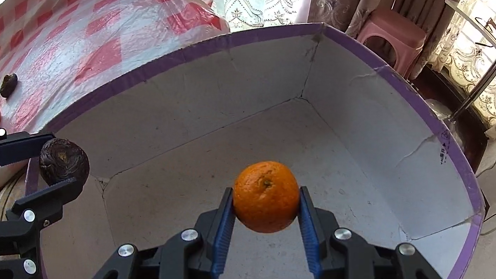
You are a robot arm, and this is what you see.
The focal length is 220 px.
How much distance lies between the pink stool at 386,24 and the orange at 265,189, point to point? about 98.2 cm
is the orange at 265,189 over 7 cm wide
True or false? false
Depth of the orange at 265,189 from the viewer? about 10.1 cm
